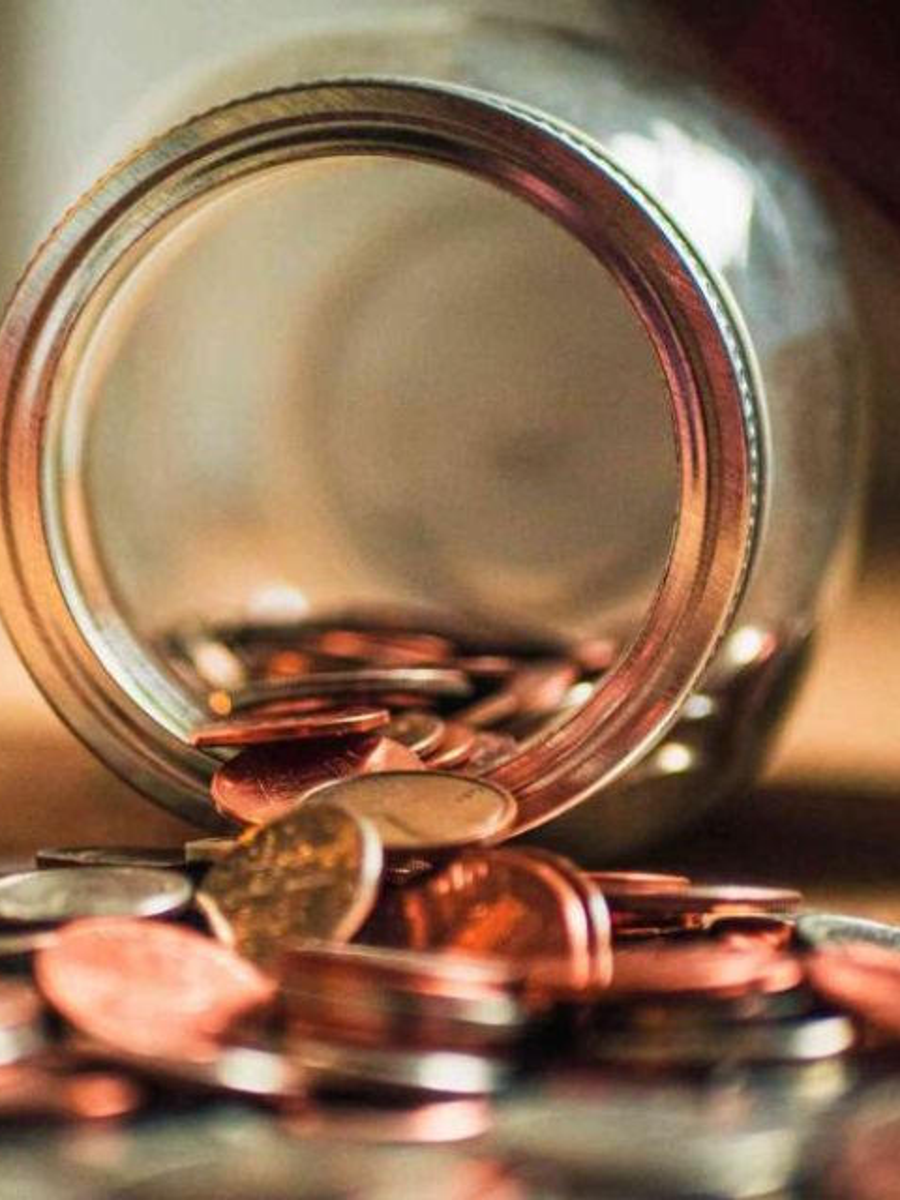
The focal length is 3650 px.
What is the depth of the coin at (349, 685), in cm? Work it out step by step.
Opposite edges: (223, 695), (472, 684)
Physical span ≈ 2.4 cm
Apparent span = √((472 - 223)² + (695 - 684)²) = 249 px
Depth = focal length × physical span / apparent span = 3650 × 2.4 / 249 = 35.2 cm
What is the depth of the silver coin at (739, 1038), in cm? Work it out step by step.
Opposite edges: (591, 1053), (856, 1036)
Physical span ≈ 2.1 cm
Apparent span = √((856 - 591)² + (1053 - 1036)²) = 266 px
Depth = focal length × physical span / apparent span = 3650 × 2.1 / 266 = 28.8 cm
